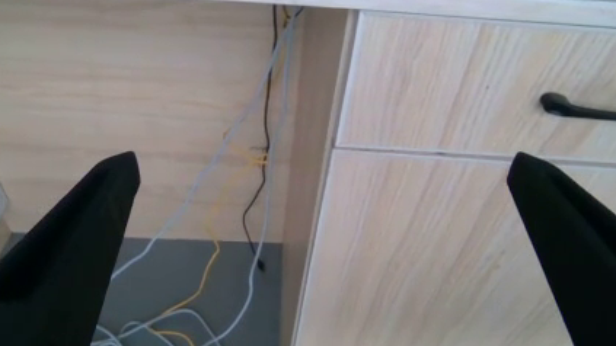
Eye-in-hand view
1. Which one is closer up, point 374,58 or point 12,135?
point 374,58
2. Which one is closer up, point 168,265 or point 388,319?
point 388,319
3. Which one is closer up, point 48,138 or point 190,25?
point 190,25
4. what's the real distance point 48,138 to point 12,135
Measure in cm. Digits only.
7.7
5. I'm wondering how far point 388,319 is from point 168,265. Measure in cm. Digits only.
74.8
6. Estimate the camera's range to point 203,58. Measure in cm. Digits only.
93.1
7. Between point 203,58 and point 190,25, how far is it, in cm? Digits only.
6.9
